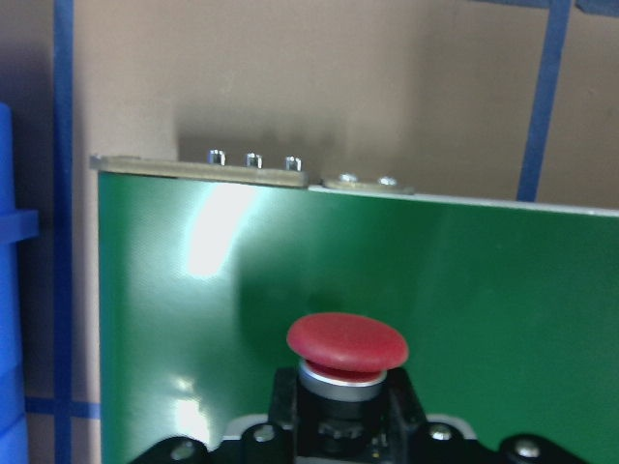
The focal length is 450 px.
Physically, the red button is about forty-one millimetres in length.
